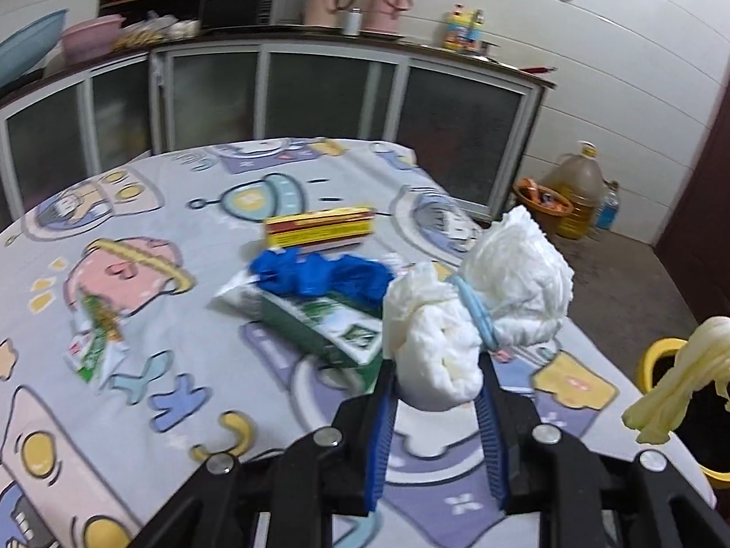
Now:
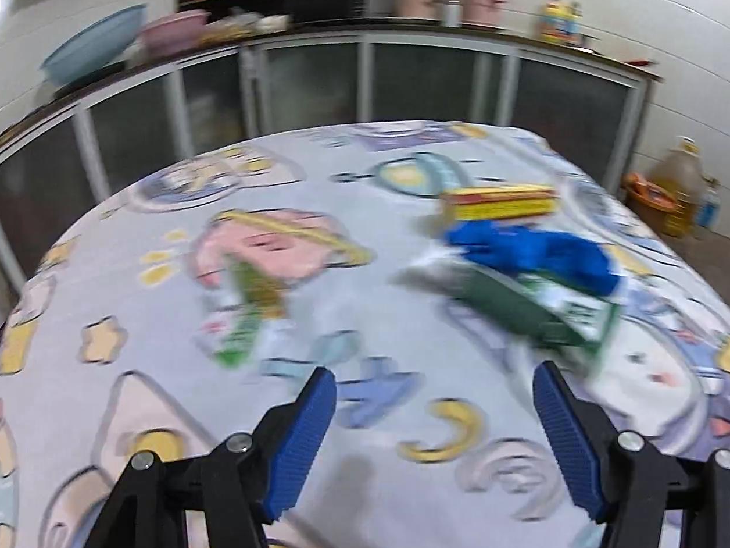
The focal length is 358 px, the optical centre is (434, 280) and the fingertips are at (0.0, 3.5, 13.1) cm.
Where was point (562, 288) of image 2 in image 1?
[352, 310]
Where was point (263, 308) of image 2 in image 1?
[106, 332]
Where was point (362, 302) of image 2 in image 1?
[181, 325]
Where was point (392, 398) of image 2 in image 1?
[189, 409]
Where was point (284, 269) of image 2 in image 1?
[126, 297]
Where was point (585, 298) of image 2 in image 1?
[370, 320]
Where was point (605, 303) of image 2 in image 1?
[385, 326]
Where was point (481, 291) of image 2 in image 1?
[271, 316]
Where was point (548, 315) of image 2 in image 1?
[323, 339]
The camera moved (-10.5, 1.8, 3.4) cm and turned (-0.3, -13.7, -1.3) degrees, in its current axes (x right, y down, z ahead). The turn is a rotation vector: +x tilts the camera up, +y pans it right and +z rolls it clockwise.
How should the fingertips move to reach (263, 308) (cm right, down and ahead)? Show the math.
Same point in image 1: (106, 332)
Lens distortion: too large to triangulate
Depth by eye ≈ 25.5 cm
Right of the camera ≈ -13.3 cm
Down from the camera ≈ 2.1 cm
Offset = (right, down, depth) − fingertips = (-13.3, 2.1, 25.5) − (0.0, 3.5, 13.1) = (-13.3, -1.4, 12.4) cm
Between the fingers? no
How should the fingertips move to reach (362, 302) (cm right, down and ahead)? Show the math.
Same point in image 1: (181, 325)
Lens distortion: too large to triangulate
Depth by eye ≈ 27.6 cm
Right of the camera = (x − centre x) × depth / focal length = (362 − 434) × 27.6 / 358 = -5.6 cm
Down from the camera = (y − centre y) × depth / focal length = (302 − 280) × 27.6 / 358 = 1.7 cm
Offset = (right, down, depth) − fingertips = (-5.6, 1.7, 27.6) − (0.0, 3.5, 13.1) = (-5.6, -1.8, 14.5) cm
Between the fingers? no
